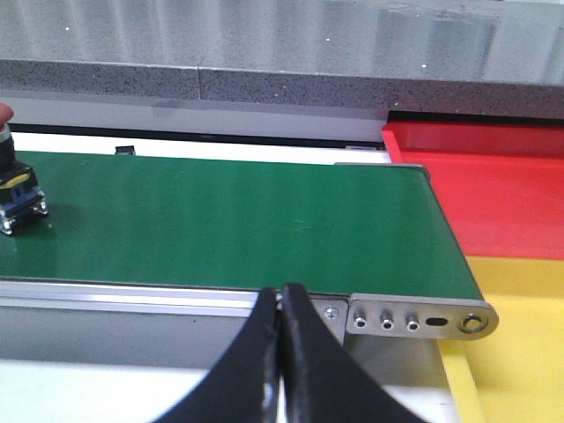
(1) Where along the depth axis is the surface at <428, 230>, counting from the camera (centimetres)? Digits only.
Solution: 29.2
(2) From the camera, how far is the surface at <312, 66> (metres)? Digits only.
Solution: 0.506
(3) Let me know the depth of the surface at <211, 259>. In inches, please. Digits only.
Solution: 10.3
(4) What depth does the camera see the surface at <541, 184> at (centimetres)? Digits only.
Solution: 47.5
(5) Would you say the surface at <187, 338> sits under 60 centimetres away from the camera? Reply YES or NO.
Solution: YES
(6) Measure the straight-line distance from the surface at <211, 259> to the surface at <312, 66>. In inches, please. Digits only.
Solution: 12.6
